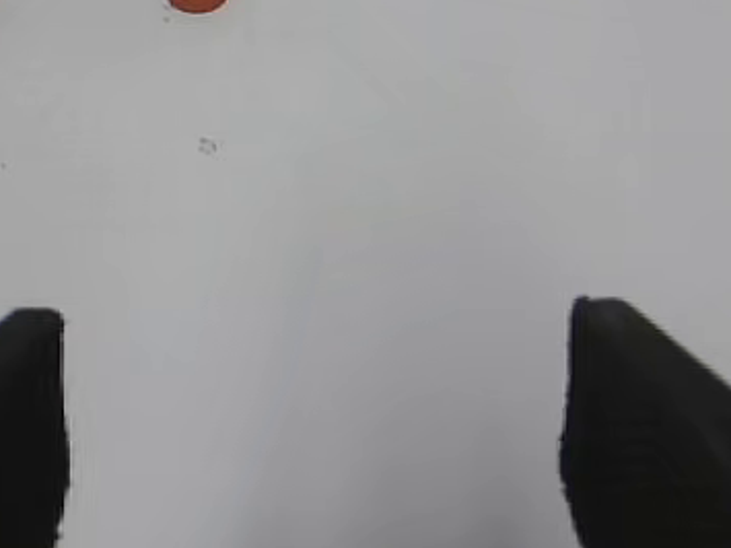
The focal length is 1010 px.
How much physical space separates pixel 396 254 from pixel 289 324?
0.051m

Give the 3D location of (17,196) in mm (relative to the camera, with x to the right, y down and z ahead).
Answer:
(-135, -30, 387)

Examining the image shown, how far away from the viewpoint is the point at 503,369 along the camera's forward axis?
37.4 centimetres

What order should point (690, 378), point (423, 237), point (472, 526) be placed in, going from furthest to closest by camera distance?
point (423, 237)
point (472, 526)
point (690, 378)

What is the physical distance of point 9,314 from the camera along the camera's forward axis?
14.26 inches

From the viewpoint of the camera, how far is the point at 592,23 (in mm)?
463

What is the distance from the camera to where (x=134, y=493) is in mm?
338

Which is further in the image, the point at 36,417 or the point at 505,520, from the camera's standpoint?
the point at 505,520

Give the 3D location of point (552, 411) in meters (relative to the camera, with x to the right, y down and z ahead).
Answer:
(0.066, 0.048, 0.368)

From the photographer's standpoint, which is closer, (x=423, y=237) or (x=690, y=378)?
(x=690, y=378)

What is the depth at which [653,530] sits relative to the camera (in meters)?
0.099

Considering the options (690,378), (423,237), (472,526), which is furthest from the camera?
(423,237)

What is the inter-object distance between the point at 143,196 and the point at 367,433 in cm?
12.8

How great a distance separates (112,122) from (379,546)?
7.77 inches

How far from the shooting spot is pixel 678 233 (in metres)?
0.410

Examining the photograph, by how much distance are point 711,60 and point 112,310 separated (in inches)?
11.29

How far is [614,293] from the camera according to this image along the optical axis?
39.3 centimetres

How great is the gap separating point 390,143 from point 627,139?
10.2cm

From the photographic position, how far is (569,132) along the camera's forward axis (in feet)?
1.412

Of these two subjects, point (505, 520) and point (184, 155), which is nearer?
point (505, 520)

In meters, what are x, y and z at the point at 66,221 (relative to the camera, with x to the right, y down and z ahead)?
(-0.114, -0.020, 0.384)

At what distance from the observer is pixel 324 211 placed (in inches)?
15.67

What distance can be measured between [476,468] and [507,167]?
0.128 meters
